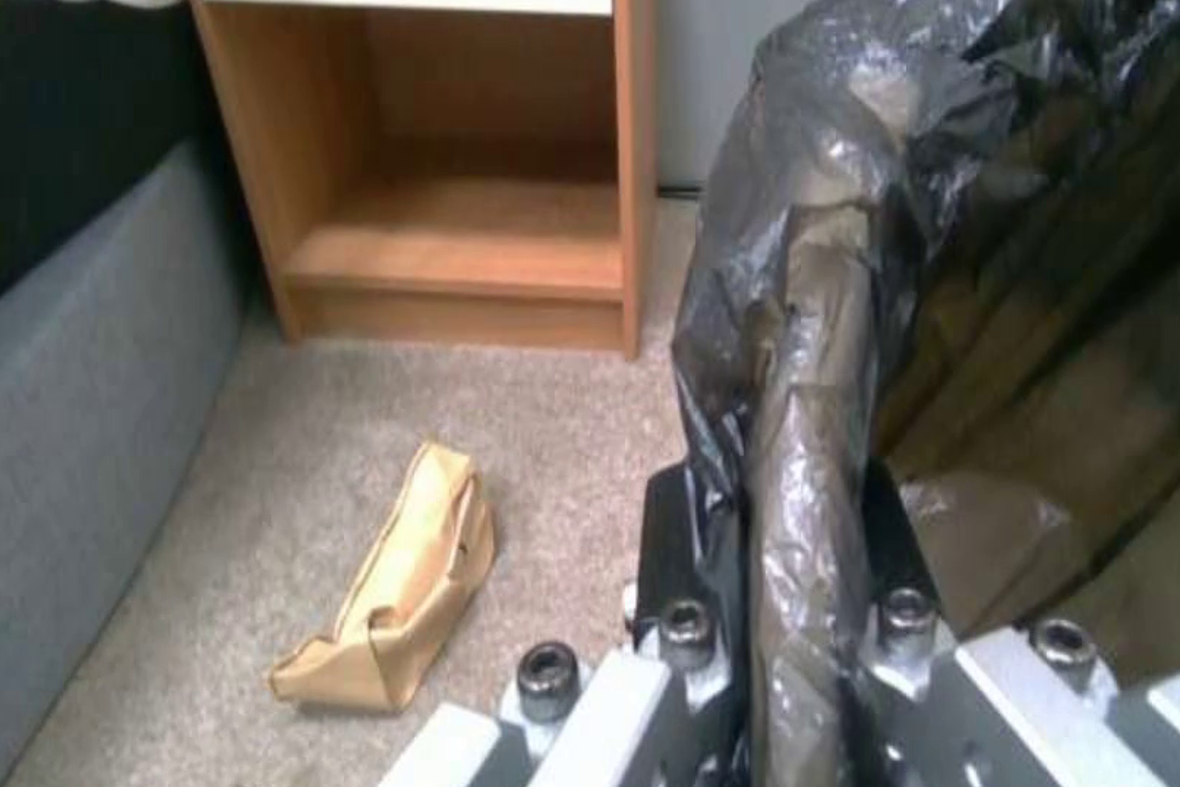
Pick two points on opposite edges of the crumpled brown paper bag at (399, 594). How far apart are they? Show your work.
Physical size: about 7.8 cm
Edge pixels: (361, 568), (453, 630)
Size in pixels = sqrt((453 - 361)^2 + (630 - 568)^2) = 111 px
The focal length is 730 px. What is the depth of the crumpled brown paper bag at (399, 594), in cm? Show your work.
Distance from the camera = focal length * physical size / size in pixels = 730 * 7.8 / 111 = 51.3 cm
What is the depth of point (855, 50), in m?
0.137
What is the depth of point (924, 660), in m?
0.098
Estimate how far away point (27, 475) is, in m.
0.479
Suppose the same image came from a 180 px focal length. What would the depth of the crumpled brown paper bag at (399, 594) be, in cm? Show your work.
Distance from the camera = focal length * physical size / size in pixels = 180 * 7.8 / 111 = 12.6 cm
